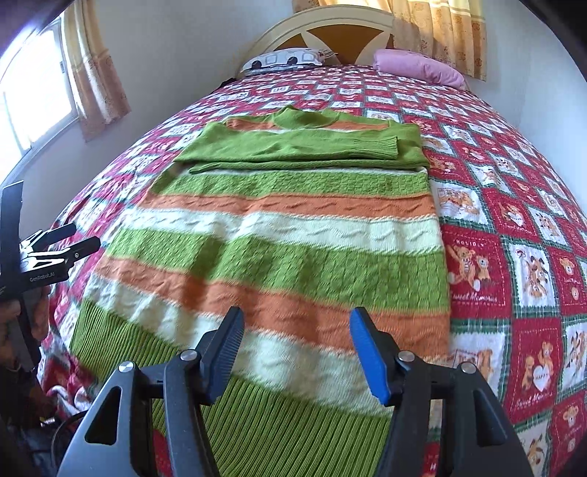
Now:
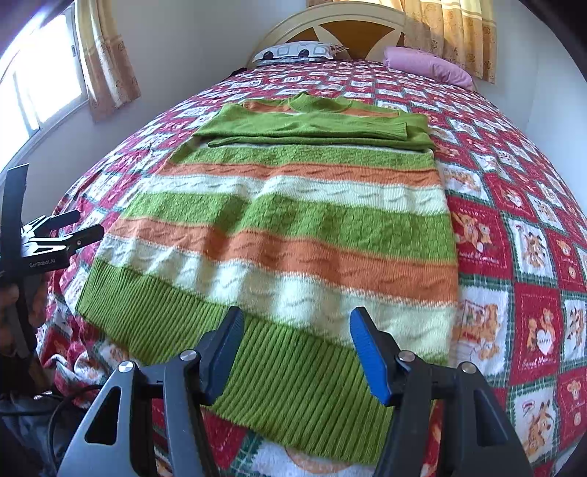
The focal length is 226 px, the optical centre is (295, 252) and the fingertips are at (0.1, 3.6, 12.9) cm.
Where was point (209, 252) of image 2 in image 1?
[187, 302]
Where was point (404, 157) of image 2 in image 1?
[394, 180]
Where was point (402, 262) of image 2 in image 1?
[387, 316]
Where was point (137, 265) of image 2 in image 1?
[121, 311]
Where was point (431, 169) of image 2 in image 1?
[424, 194]
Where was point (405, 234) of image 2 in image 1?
[392, 280]
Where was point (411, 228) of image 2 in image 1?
[399, 273]
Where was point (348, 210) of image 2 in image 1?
[329, 255]
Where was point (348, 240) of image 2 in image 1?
[329, 291]
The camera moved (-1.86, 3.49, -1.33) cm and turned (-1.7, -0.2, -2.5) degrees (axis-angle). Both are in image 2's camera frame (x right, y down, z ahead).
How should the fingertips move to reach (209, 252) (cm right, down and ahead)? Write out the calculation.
In image 1: (187, 302)
Lens distortion: too large to triangulate
Estimated depth ≈ 19.7 cm
Right of the camera ≈ -7.9 cm
Down from the camera ≈ 0.0 cm
From the fingertips = (right, down, depth) − fingertips = (-7.9, 0.0, 19.7) − (0.1, 3.6, 12.9) = (-8.0, -3.6, 6.8) cm
If I closed now, would that point be between the fingertips? no
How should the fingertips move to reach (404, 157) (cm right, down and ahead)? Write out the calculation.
In image 1: (394, 180)
Lens distortion: too large to triangulate
Estimated depth ≈ 24.1 cm
Right of the camera ≈ 13.6 cm
Down from the camera ≈ -11.9 cm
From the fingertips = (right, down, depth) − fingertips = (13.6, -11.9, 24.1) − (0.1, 3.6, 12.9) = (13.5, -15.5, 11.2) cm
If I closed now, would that point be between the fingertips? no
